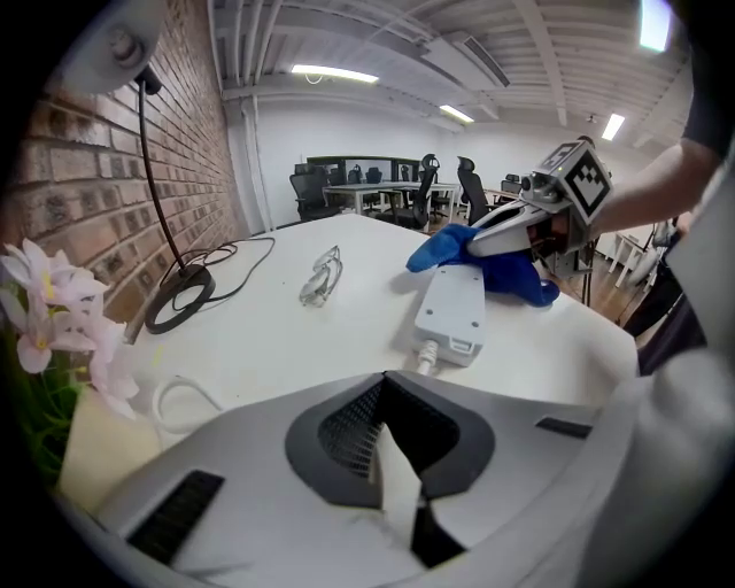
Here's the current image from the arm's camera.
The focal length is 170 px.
[request] For this image, is the spot at pixel x=253, y=182 less than 6 m away from the camera?
[reply] yep
[request] Would you say the spot at pixel x=504, y=322 is behind the spot at pixel x=462, y=146, depth-wise, from the camera's view?
[reply] nope
[request] Report the depth value at the spot at pixel x=389, y=170. Roughly is fine.
[reply] Looks like 3.9 m.
[request] Depth of the spot at pixel x=489, y=154 from the viewer? Roughly is fine.
[reply] I'd estimate 3.2 m.
[request] What's the distance between the spot at pixel x=253, y=182 and the spot at pixel x=389, y=170? Roughly is fine.
[reply] 3.1 m
[request] How far off is the spot at pixel x=482, y=191 from whoever took this picture? Roughly is fine.
[reply] Estimated at 1.7 m.
[request] What's the camera's distance to the spot at pixel x=368, y=147? Roughly is fine.
[reply] The depth is 3.3 m.
[request] What is the direct line distance between the spot at pixel x=482, y=191 and the spot at pixel x=489, y=154? Roughly is fine.
[reply] Close to 3.0 m.
